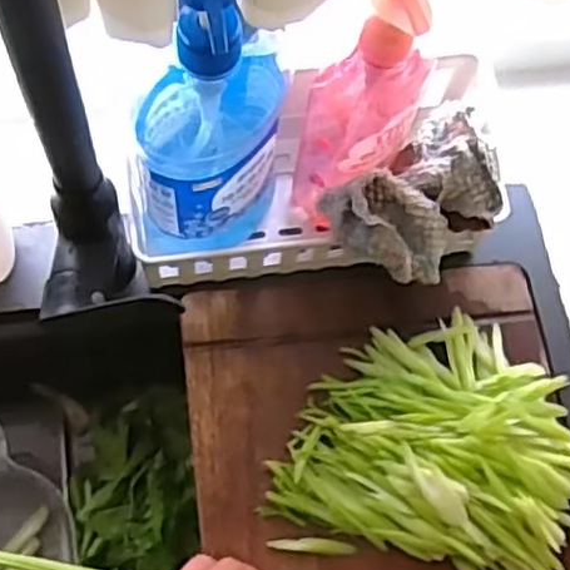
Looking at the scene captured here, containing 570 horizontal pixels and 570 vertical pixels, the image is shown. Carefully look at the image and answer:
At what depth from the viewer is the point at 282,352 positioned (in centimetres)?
58.7

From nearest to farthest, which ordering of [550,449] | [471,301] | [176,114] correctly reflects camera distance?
[176,114] < [550,449] < [471,301]

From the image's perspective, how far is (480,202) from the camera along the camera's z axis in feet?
1.79

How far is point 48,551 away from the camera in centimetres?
69.5

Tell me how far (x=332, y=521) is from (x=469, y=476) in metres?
0.09

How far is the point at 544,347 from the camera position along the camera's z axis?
0.61 metres

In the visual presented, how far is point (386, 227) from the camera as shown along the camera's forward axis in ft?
1.75

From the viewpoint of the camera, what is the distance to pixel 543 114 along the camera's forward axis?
3.013 ft

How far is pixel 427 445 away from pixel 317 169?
199 millimetres

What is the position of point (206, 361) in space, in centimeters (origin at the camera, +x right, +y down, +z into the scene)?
(-5.6, 5.4, 58.0)

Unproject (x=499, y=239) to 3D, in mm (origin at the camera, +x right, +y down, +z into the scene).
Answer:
(164, -34, 635)

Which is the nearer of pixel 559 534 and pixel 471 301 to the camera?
pixel 559 534

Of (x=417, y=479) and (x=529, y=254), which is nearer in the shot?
(x=417, y=479)

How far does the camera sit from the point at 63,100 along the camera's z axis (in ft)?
1.33

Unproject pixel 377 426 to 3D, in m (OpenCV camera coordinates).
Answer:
(0.062, 0.095, 0.553)

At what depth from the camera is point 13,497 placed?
27.04 inches

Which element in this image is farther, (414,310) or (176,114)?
(414,310)

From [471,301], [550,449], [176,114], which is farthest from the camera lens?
[471,301]

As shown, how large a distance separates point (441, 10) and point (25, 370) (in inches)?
22.36

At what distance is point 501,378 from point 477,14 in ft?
1.53

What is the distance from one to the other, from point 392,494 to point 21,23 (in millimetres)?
364

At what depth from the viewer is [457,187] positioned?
538 mm

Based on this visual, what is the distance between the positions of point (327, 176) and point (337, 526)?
0.23m
